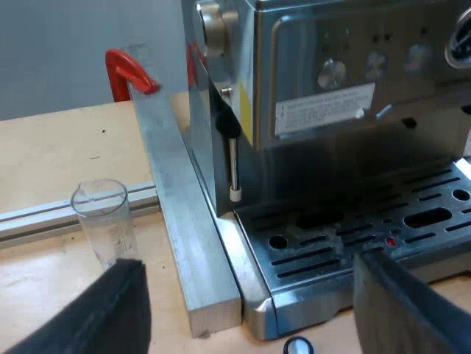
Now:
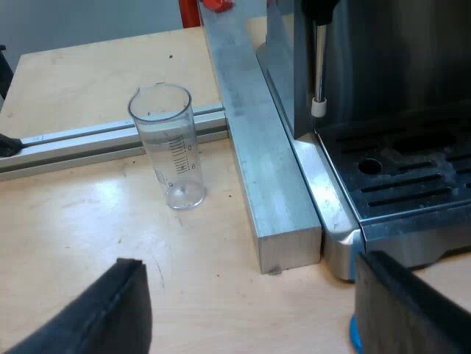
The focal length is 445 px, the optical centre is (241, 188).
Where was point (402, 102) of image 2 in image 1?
[302, 185]
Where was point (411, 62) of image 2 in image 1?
[306, 156]
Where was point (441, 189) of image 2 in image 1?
[333, 260]
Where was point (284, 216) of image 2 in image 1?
[210, 290]
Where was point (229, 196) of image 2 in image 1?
[163, 267]
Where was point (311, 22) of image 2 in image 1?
[225, 134]
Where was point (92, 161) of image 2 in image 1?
[32, 240]
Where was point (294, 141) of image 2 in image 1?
[217, 220]
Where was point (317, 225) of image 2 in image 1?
[237, 296]
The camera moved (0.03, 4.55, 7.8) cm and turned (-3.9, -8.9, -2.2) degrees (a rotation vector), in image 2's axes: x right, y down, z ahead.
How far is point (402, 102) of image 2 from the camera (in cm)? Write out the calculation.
Match in image 1: (302, 185)
Lens distortion: small
Without the rotation = (302, 185) rotated by (3.9, 8.9, 2.2) degrees = (375, 158)
Parallax in y = 158 - 102 = 56 px
Pixels from centre = 158 - 188 = -30 px
Depth = (focal length * move down - pixels from centre * move ahead) / parallax = (445 * 4.55 - (-30) * 7.8) / 56 = (2024.75 - (-234)) / 56 = 2258.75 / 56 = 40.3 cm
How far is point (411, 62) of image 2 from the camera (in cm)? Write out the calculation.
Match in image 1: (306, 156)
Lens distortion: small
Without the rotation = (306, 156) rotated by (3.9, 8.9, 2.2) degrees = (381, 128)
Parallax in y = 128 - 62 = 66 px
Pixels from centre = 128 - 188 = -60 px
Depth = (focal length * move down - pixels from centre * move ahead) / parallax = (445 * 4.55 - (-60) * 7.8) / 66 = (2024.75 - (-468)) / 66 = 2492.75 / 66 = 37.8 cm
